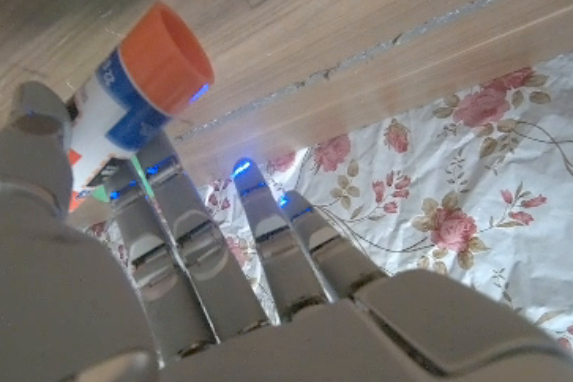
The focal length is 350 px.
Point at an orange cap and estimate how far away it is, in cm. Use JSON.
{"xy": [163, 56], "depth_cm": 10.0}
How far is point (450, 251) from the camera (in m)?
0.487
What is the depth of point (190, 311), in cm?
10.9
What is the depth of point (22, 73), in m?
0.209
